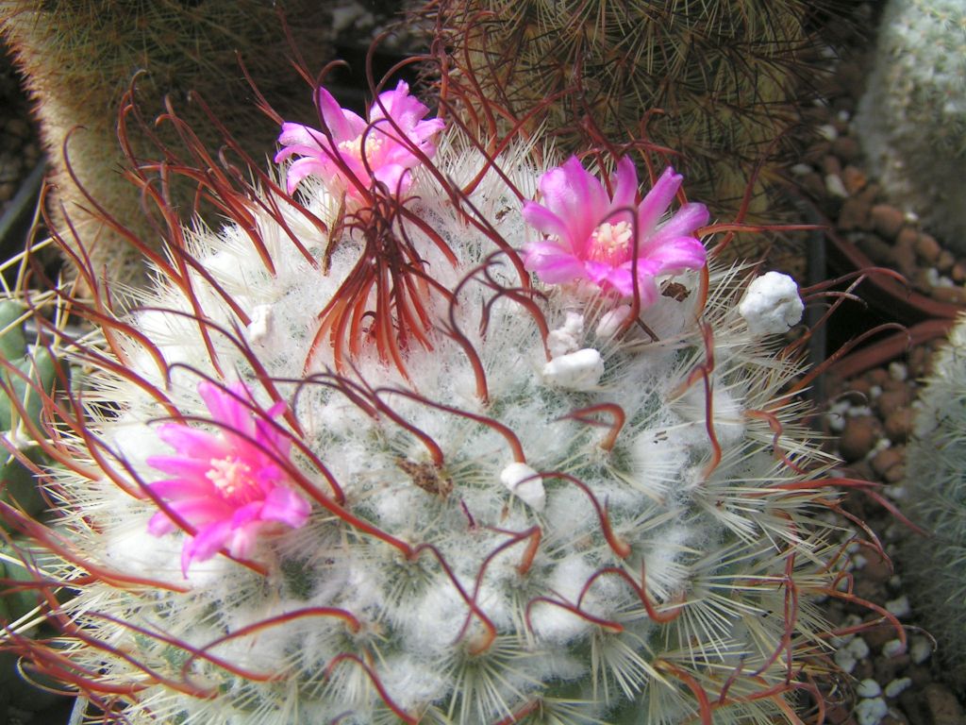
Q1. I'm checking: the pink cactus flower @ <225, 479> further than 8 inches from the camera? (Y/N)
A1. N.

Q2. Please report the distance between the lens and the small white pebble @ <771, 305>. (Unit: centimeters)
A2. 15.7 centimeters.

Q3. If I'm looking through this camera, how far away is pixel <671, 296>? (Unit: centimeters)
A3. 16.3 centimeters.

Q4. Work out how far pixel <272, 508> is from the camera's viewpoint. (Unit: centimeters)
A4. 13.5 centimeters.

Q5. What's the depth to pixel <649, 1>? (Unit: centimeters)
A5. 19.0 centimeters.

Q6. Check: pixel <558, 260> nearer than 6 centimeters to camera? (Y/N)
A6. N.

